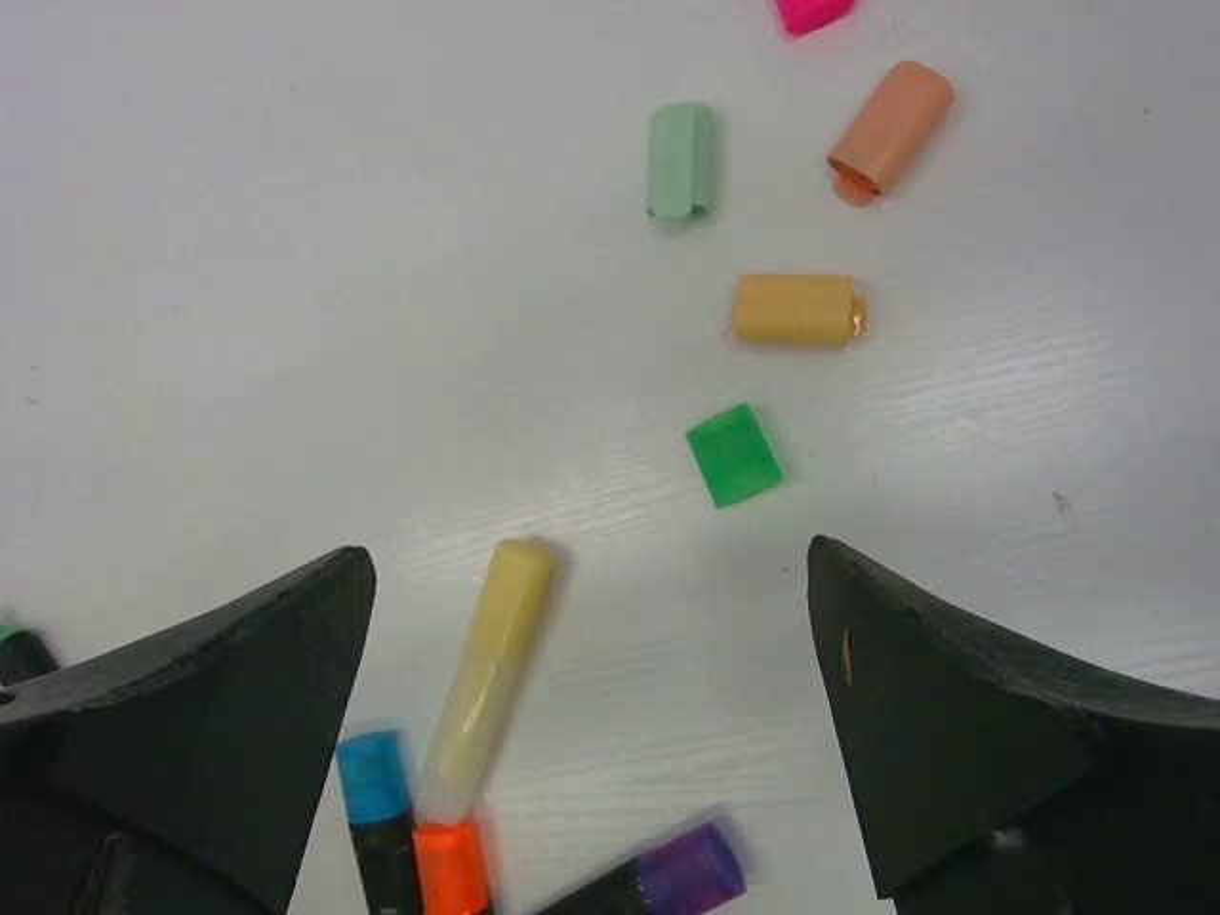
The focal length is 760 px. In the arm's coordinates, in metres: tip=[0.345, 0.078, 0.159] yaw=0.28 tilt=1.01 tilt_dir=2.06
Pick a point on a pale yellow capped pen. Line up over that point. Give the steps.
Pale yellow capped pen: at (488, 668)
Spot straight below the gripper: (724, 550)
Error right in the image ≈ -0.088 m
Error up in the image ≈ -0.043 m
Image right, in the arm's axes = (cos(yaw), sin(yaw)) = (cos(0.28), sin(0.28)) = (0.961, 0.276)
Image up, in the arm's axes = (-sin(yaw), cos(yaw)) = (-0.276, 0.961)
Move = error right × image right + error up × image up = -0.088 × (0.961, 0.276) + (-0.043) × (-0.276, 0.961) = (-0.073, -0.066) m
Goal = tip + move = (0.345, 0.078) + (-0.073, -0.066) = (0.272, 0.012) m
Length of the move = √((-0.073)² + (-0.066)²) = 0.098 m
Already lined up (within 0.02 m)? 0.098 ≥ 0.02, so no
